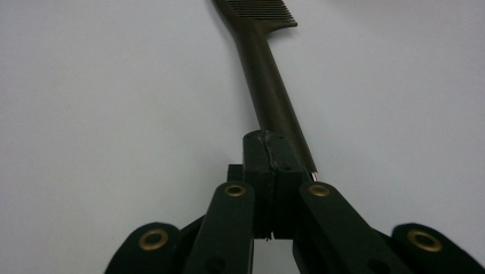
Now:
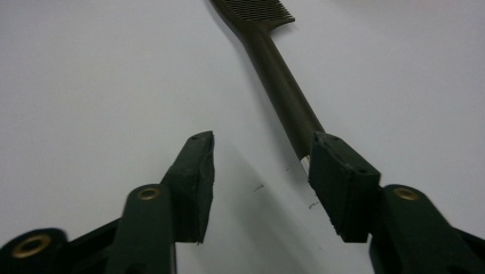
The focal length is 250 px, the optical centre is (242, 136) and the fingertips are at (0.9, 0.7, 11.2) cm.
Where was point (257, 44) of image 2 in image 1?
[250, 45]
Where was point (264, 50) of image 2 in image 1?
[256, 52]
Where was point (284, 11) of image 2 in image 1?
[287, 14]
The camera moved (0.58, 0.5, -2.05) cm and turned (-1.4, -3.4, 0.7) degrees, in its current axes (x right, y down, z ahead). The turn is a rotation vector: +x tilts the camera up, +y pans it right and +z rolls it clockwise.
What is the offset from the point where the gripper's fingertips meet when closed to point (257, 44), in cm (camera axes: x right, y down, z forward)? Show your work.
Same point in image 1: (250, 45)
Lens distortion: small
With the camera's turn undone = (250, 45) rotated by (1.4, 3.4, -0.7) degrees = (264, 37)
Disparity in x = 264 - 257 = 7 px, too small to triangulate
Estimated depth ≈ 16.4 cm
Right of the camera = (x - centre x) × depth / focal length = (257 - 242) × 16.4 / 250 = 1.0 cm
Down from the camera = (y - centre y) × depth / focal length = (44 - 136) × 16.4 / 250 = -6.0 cm
Offset = (right, down, depth) - fingertips = (1.0, -6.0, 16.4) - (0.9, 0.7, 11.2) = (0.1, -6.7, 5.2) cm
Would closing now pinch that exact spot? no
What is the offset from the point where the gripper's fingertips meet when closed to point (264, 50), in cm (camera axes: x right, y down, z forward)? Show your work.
Same point in image 1: (256, 52)
Lens distortion: small
With the camera's turn undone = (256, 52) rotated by (1.4, 3.4, -0.7) degrees = (270, 44)
Disparity in x = 270 - 264 = 6 px, too small to triangulate
Estimated depth ≈ 16.0 cm
Right of the camera = (x - centre x) × depth / focal length = (264 - 242) × 16.0 / 250 = 1.4 cm
Down from the camera = (y - centre y) × depth / focal length = (50 - 136) × 16.0 / 250 = -5.5 cm
Offset = (right, down, depth) - fingertips = (1.4, -5.5, 16.0) - (0.9, 0.7, 11.2) = (0.5, -6.2, 4.8) cm
Would closing now pinch that exact spot? no
